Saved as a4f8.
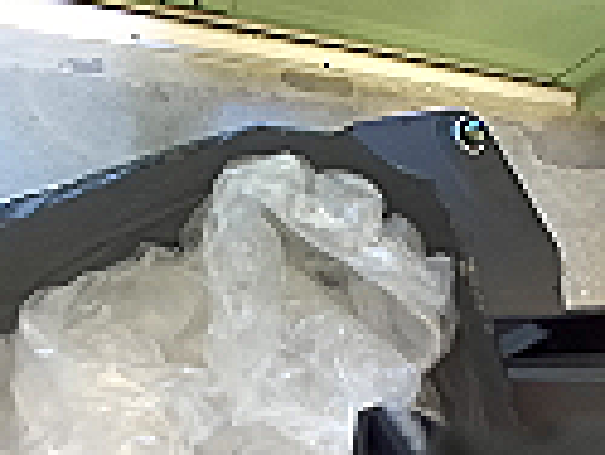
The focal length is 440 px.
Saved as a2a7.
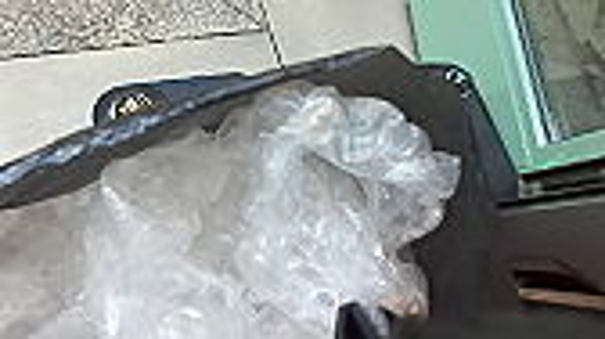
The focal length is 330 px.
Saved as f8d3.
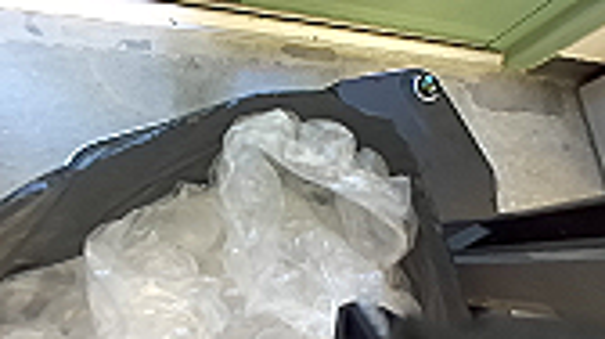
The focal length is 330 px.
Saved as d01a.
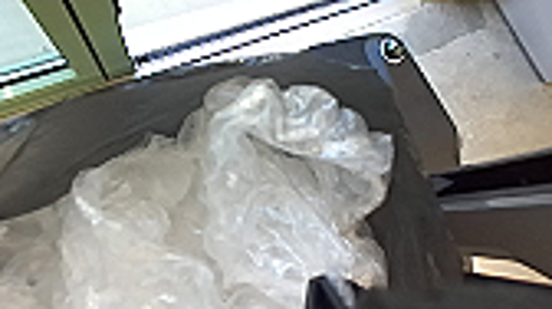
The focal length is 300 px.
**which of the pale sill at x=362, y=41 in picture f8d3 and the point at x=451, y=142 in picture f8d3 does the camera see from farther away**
For the pale sill at x=362, y=41 in picture f8d3 versus the point at x=451, y=142 in picture f8d3, the deeper object is the pale sill at x=362, y=41 in picture f8d3.

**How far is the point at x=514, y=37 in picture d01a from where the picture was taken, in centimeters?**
Relative to the camera, the point at x=514, y=37 in picture d01a sits at a depth of 114.3 centimetres.

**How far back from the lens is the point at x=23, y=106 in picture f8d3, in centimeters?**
The camera sees the point at x=23, y=106 in picture f8d3 at a depth of 64.4 centimetres.

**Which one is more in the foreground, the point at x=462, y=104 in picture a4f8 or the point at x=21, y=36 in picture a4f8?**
Of the point at x=462, y=104 in picture a4f8 and the point at x=21, y=36 in picture a4f8, the shallower in depth is the point at x=21, y=36 in picture a4f8.

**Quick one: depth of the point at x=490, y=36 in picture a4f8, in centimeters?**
The point at x=490, y=36 in picture a4f8 sits 105.6 centimetres from the camera.

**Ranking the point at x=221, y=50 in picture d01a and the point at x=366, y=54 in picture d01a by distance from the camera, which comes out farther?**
Out of the point at x=221, y=50 in picture d01a and the point at x=366, y=54 in picture d01a, the one further from the camera is the point at x=221, y=50 in picture d01a.

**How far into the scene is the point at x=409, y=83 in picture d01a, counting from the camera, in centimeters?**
From where the picture was taken, the point at x=409, y=83 in picture d01a is about 58.1 centimetres away.

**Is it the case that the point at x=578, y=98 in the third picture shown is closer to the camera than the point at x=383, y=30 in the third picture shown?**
No

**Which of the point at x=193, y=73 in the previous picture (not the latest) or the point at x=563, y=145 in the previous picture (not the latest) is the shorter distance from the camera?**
The nearer to the camera, of the point at x=193, y=73 in the previous picture (not the latest) and the point at x=563, y=145 in the previous picture (not the latest), is the point at x=193, y=73 in the previous picture (not the latest).

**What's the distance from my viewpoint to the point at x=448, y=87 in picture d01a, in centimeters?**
The depth of the point at x=448, y=87 in picture d01a is 103.5 centimetres.

